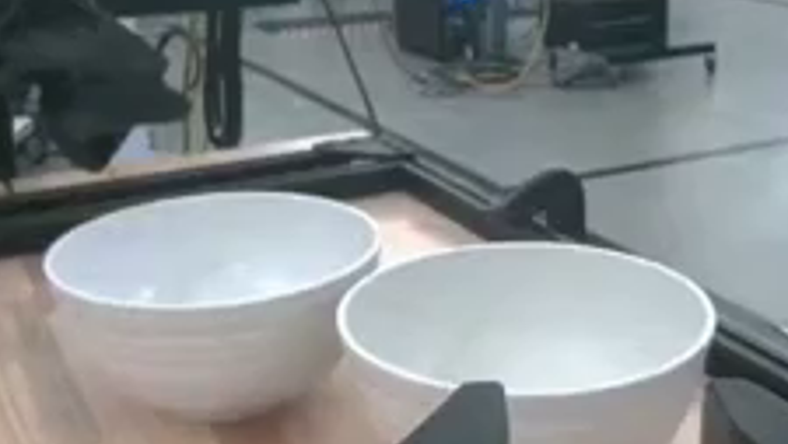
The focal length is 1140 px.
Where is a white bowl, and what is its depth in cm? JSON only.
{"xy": [572, 323], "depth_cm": 51.4}
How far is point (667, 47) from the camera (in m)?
4.697
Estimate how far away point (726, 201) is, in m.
3.322
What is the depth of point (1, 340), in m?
0.593
